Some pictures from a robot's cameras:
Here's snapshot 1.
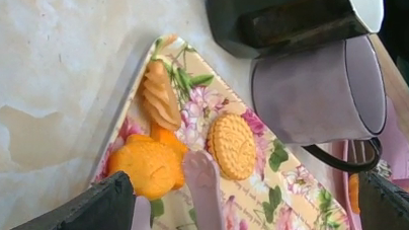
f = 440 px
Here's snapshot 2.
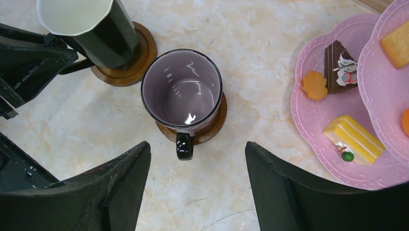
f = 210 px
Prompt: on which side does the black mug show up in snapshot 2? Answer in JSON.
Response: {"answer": "left"}

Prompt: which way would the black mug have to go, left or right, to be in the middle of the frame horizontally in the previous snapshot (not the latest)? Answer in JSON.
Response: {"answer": "left"}

